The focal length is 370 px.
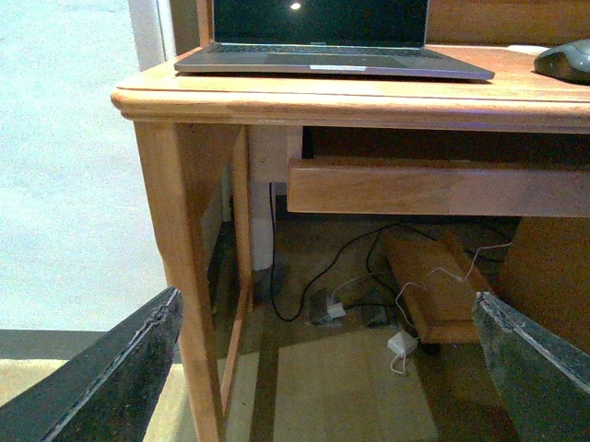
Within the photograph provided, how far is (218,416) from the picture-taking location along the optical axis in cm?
56.9

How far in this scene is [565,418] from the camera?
2.82 inches

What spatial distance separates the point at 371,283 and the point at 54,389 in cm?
120.6

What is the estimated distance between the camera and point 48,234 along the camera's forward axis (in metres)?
0.714

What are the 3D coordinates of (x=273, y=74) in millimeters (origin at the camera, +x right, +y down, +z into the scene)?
(-20, -141, 339)

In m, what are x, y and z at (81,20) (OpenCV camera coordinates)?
(-0.309, -0.298, 0.528)

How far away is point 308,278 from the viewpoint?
1229mm

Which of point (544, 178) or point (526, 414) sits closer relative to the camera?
point (526, 414)

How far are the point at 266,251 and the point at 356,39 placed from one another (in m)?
0.689

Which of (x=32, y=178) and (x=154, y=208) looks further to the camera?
(x=32, y=178)

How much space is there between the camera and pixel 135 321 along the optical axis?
0.268ft

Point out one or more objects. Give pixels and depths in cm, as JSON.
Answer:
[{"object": "charger", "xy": [401, 343], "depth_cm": 98.1}]

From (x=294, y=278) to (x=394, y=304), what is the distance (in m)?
0.328

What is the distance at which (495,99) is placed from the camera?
28.8 cm

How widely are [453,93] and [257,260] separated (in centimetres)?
85.6

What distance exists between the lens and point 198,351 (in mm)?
465

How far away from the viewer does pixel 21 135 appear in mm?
611

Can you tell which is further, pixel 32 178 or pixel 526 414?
pixel 32 178
